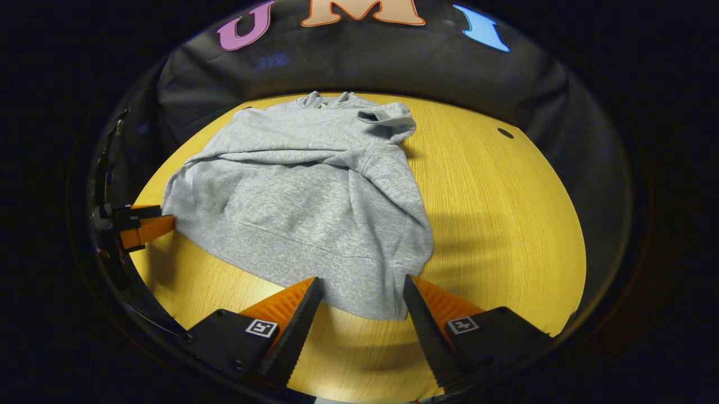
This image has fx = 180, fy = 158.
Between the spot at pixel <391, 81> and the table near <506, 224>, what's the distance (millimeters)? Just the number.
534
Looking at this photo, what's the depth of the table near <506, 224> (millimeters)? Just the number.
177
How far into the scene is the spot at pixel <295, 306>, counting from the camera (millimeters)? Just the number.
92
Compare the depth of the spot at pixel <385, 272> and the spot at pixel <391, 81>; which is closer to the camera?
spot at pixel <385, 272>
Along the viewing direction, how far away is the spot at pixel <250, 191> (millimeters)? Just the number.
194
